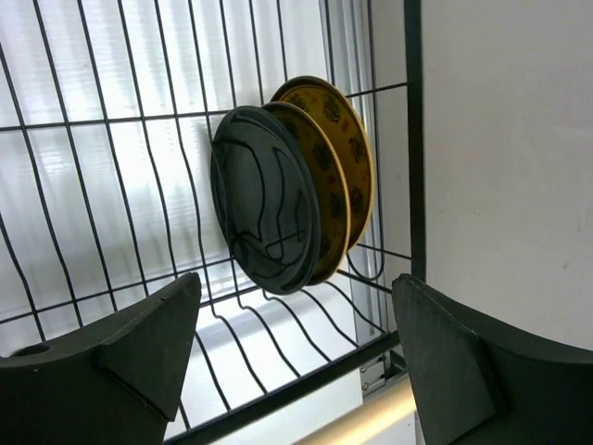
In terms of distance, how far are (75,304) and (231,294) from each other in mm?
132

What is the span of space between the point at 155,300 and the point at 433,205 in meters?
0.351

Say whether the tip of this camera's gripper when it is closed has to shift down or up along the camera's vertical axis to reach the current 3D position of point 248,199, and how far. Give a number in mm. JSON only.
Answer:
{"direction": "up", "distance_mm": 45}

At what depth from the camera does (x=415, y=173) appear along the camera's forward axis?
0.261m

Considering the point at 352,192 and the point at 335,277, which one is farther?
the point at 335,277

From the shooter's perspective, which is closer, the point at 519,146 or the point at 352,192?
the point at 352,192

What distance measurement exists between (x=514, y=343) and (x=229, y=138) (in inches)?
10.60

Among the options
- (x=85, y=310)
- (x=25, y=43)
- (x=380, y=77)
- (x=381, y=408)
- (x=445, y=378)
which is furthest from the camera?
(x=380, y=77)

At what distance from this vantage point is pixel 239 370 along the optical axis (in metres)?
0.383

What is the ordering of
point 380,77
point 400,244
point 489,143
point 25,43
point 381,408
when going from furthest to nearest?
point 400,244, point 380,77, point 489,143, point 25,43, point 381,408

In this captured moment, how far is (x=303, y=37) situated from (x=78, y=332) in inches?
13.54

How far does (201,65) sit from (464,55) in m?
0.234

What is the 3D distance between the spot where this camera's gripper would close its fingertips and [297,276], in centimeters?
11.5

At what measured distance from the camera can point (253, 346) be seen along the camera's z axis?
0.387m

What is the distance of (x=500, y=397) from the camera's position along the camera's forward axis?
0.070 meters

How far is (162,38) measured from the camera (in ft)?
0.958

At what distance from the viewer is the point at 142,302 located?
0.109 meters

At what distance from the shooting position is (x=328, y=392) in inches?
17.93

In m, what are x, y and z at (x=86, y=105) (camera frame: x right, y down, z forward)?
(-0.165, -0.093, 0.275)

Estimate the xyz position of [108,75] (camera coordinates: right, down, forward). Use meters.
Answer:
(-0.150, -0.117, 0.279)

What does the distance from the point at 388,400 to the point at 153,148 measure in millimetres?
261

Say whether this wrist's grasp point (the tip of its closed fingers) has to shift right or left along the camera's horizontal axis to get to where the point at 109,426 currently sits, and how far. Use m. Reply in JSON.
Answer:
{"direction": "left", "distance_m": 0.039}

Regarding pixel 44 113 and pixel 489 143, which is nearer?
pixel 44 113

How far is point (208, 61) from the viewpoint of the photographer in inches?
12.34

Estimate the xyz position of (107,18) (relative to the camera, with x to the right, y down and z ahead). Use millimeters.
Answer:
(-147, -158, 272)

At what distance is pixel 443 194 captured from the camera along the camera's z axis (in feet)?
1.268

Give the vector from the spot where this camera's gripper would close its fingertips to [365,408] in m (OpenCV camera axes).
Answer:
(0.041, 0.090, 0.074)
